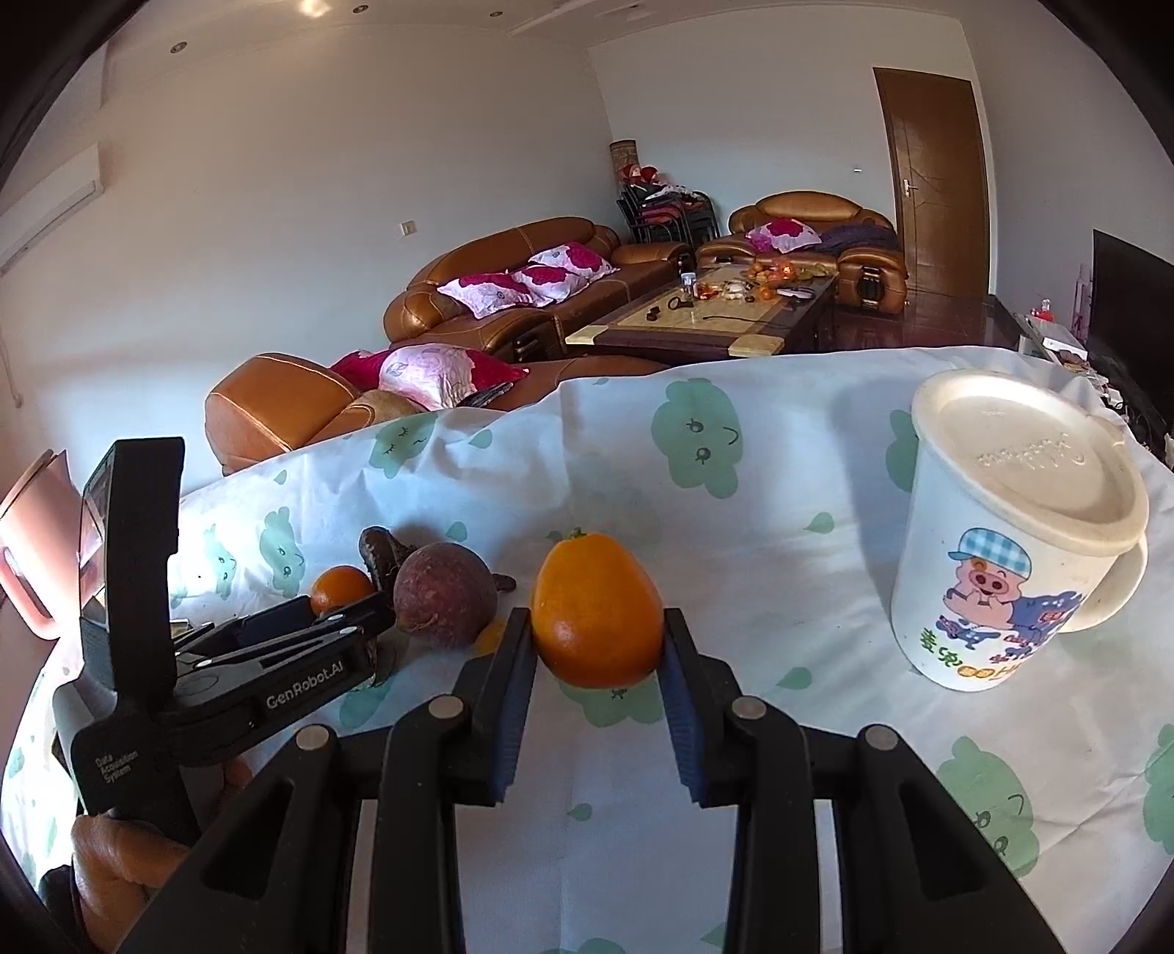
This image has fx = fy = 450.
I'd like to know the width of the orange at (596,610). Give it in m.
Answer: 0.03 m
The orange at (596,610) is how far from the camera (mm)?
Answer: 103 mm
